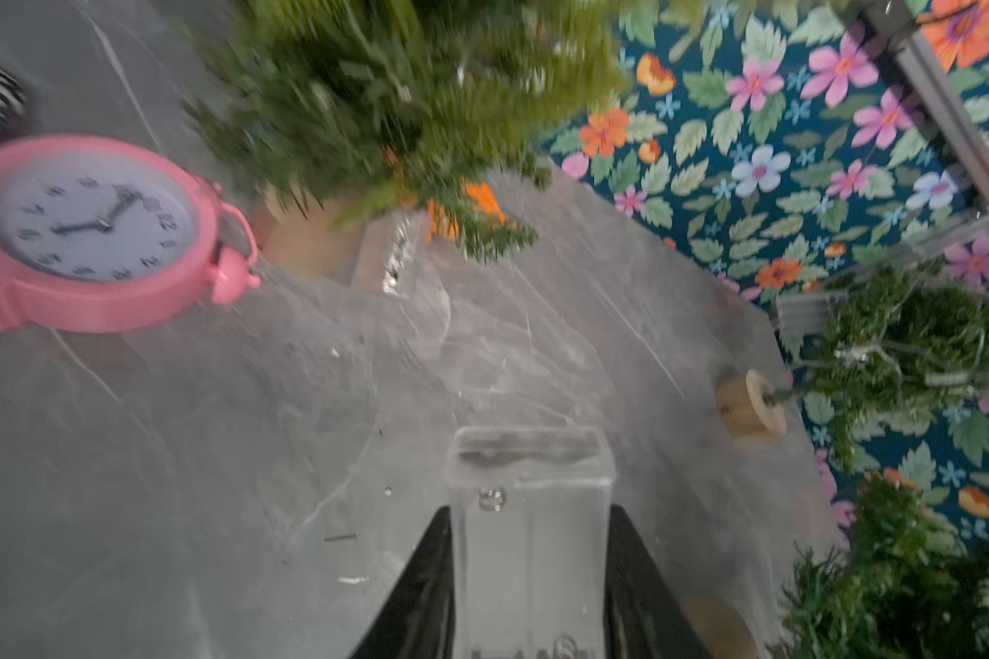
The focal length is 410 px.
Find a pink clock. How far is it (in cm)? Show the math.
Pixel: (89, 235)
Edges: (113, 139), (113, 332)
Span in the image = 332 - 139 = 193 px
Actual span ≈ 11.0 cm
Distance from the camera = focal length · actual span / span in the image = 410 · 11.0 / 193 = 23.4 cm
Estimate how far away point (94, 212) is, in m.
0.231
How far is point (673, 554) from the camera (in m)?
0.076
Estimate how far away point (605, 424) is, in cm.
44.7
